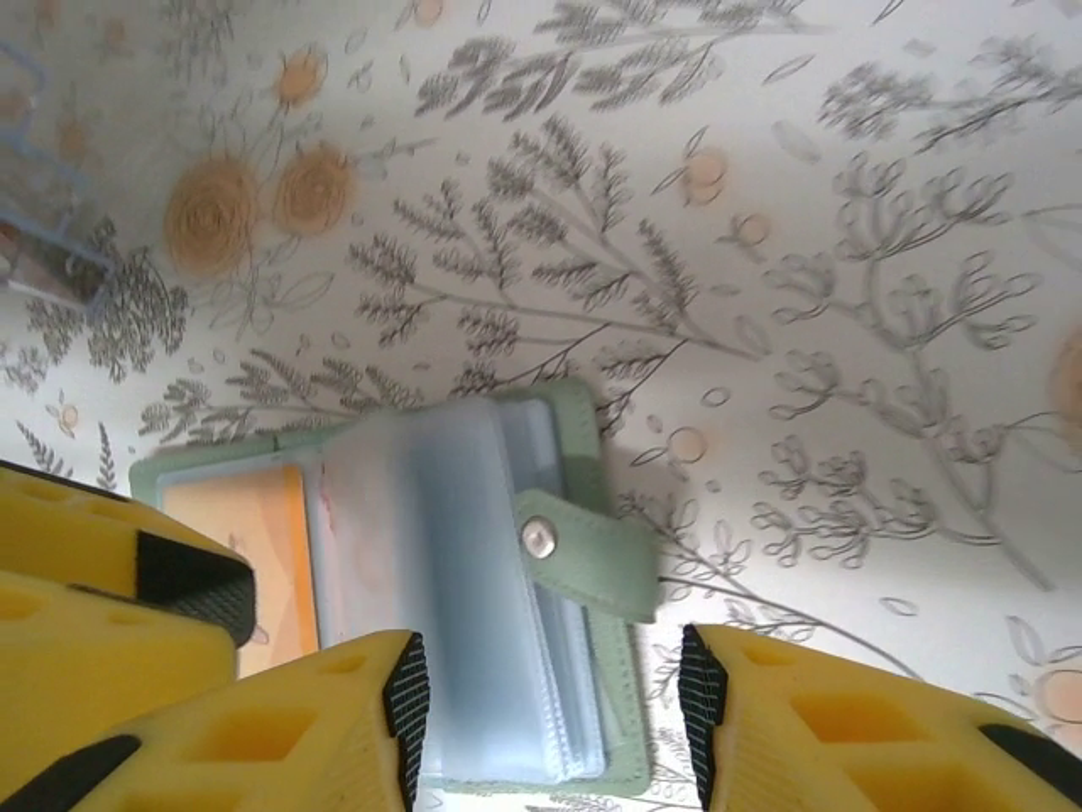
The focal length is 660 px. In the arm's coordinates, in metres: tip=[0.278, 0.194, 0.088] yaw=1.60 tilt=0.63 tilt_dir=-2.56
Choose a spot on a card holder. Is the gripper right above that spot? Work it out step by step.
Card holder: at (474, 592)
Where the gripper would land: (650, 579)
Gap right in the picture ~ -0.046 m
Gap up in the picture ~ -0.006 m
Picture right, in the arm's axes = (cos(yaw), sin(yaw)) = (cos(1.60), sin(1.60)) = (-0.029, 1.000)
Picture up, in the arm's axes = (-sin(yaw), cos(yaw)) = (-1.000, -0.029)
Move = gap right * picture right + gap up * picture up = -0.046 * (-0.029, 1.000) + (-0.006) * (-1.000, -0.029) = (0.007, -0.046) m
New position = tip + move = (0.278, 0.194) + (0.007, -0.046) = (0.285, 0.148) m
Length of the move = sqrt(0.007**2 + (-0.046)**2) = 0.047 m
Lined up (within 0.02 m)? 0.047 >= 0.02, so no
